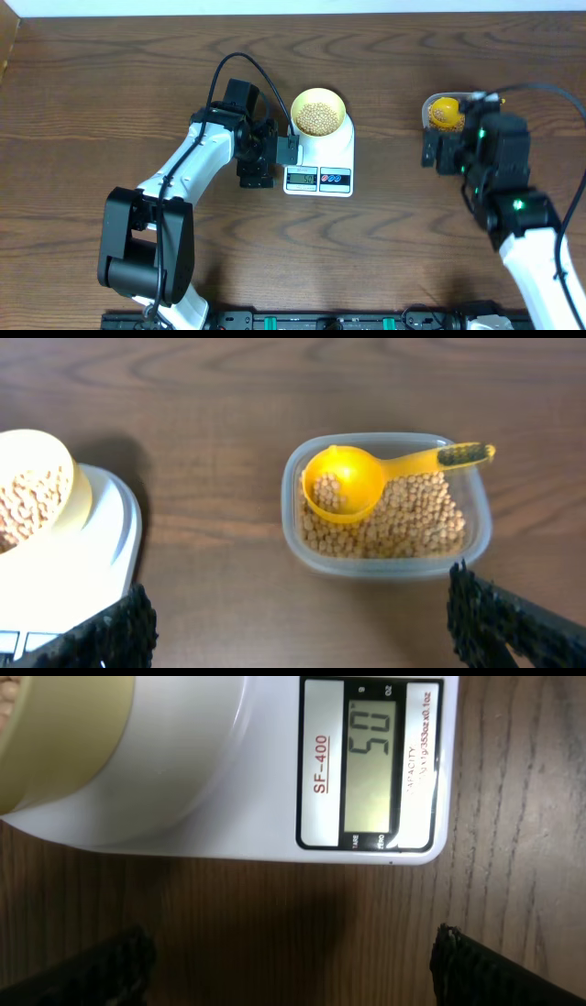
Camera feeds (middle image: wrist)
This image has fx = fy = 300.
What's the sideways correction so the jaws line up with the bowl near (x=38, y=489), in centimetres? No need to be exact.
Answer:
23 to the left
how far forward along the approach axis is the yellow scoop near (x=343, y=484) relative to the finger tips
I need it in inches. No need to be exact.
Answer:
7
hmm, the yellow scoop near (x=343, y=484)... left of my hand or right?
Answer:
right
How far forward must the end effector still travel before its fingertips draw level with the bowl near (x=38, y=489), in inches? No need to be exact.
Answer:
7
